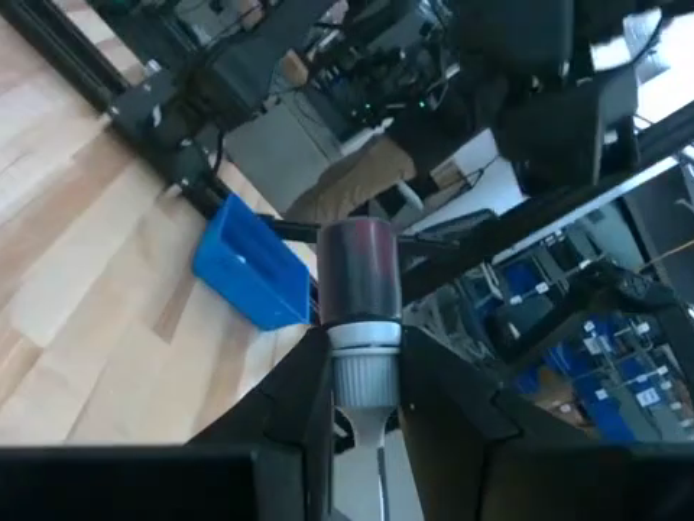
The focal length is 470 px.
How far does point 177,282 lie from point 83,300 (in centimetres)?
12.0

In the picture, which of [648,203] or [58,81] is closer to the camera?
[58,81]

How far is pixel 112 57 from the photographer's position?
60.4 cm

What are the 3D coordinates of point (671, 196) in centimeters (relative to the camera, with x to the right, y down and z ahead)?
(266.5, -52.8, 395.9)

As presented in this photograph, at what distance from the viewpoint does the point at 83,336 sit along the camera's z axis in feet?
1.154

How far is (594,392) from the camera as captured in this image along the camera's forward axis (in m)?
4.274

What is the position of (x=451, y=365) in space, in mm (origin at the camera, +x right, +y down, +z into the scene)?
(19, 19, 85)

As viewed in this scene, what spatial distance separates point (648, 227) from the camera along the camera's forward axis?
13.172ft

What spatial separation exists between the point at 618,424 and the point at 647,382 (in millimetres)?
443

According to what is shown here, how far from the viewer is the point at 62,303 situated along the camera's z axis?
352 millimetres

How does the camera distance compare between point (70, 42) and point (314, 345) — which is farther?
point (70, 42)

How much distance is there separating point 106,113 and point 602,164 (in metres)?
0.491

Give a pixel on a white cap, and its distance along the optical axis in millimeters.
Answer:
(366, 379), 95 millimeters

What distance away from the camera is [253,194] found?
76.7 cm

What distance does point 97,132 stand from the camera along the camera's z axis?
50.3 centimetres

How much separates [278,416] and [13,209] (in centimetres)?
39.5

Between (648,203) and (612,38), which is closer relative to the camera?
(612,38)

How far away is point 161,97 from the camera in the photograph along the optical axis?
594 millimetres
